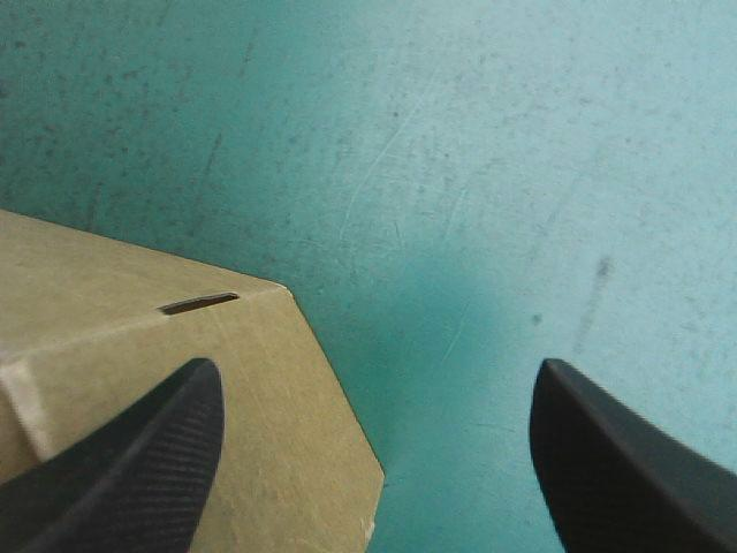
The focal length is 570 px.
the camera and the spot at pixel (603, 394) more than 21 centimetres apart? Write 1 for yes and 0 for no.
0
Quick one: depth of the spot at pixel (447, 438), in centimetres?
27.0 centimetres
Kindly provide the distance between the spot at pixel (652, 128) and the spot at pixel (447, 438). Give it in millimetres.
171 millimetres
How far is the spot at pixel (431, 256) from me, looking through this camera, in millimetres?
271 millimetres
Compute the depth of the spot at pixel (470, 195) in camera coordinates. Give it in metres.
0.269 metres
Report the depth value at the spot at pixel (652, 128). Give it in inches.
10.3 inches
